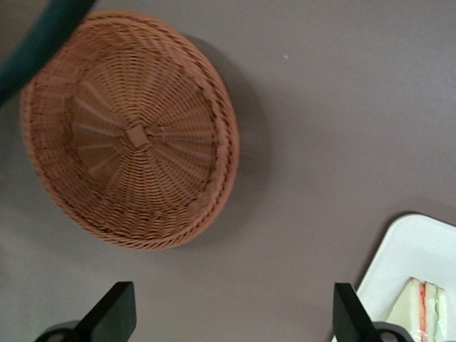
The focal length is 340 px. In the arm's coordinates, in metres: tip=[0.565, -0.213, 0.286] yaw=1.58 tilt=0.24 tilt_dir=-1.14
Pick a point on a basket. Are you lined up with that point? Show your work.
Basket: pixel (130, 132)
Where the gripper would land: (299, 163)
Error right in the image ~ -0.222 m
Error up in the image ~ 0.037 m
Image right, in the arm's axes = (cos(yaw), sin(yaw)) = (cos(1.58), sin(1.58)) = (-0.009, 1.000)
Image up, in the arm's axes = (-sin(yaw), cos(yaw)) = (-1.000, -0.009)
Move = error right * image right + error up * image up = -0.222 * (-0.009, 1.000) + 0.037 * (-1.000, -0.009) = (-0.035, -0.222) m
Goal = tip + move = (0.565, -0.213) + (-0.035, -0.222) = (0.530, -0.435) m
Distance to move = sqrt((-0.035)**2 + (-0.222)**2) = 0.225 m
Lined up (within 0.02 m)? 0.225 >= 0.02, so no
